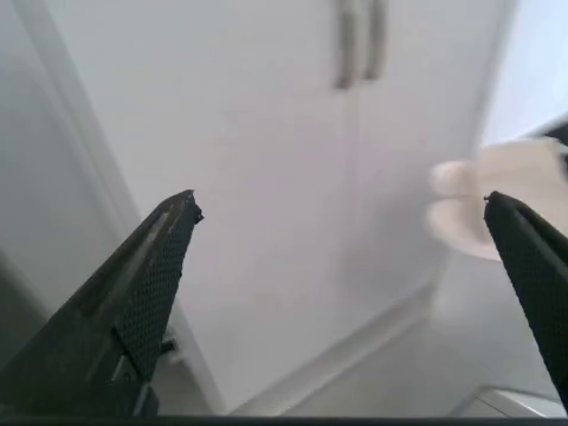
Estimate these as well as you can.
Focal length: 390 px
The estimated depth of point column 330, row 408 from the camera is 736 mm.
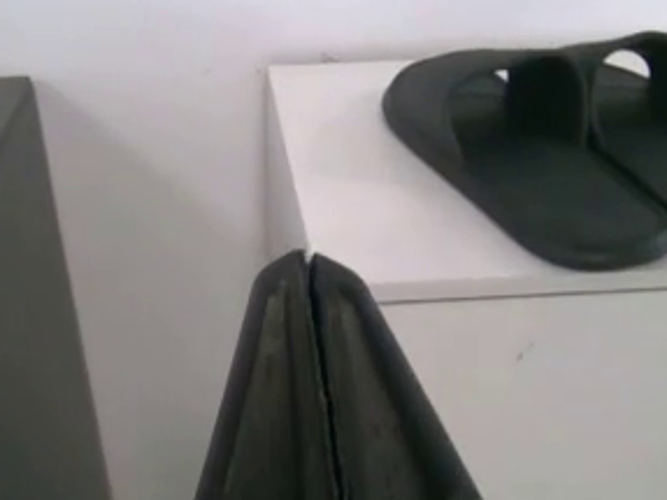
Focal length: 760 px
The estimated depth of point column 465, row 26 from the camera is 562 mm.
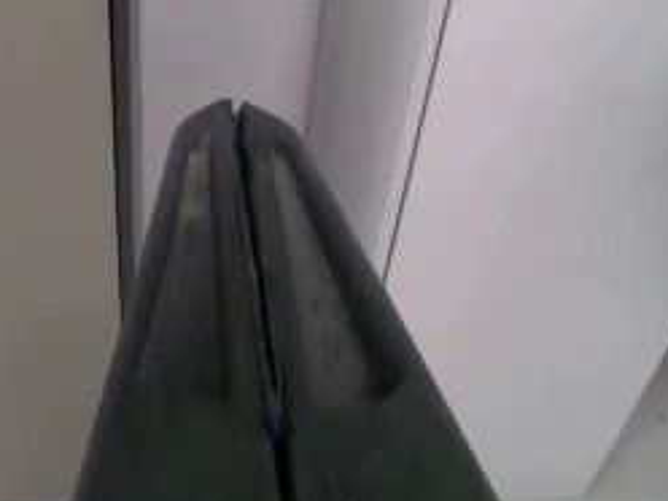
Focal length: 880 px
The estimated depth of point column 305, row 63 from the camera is 835 mm.
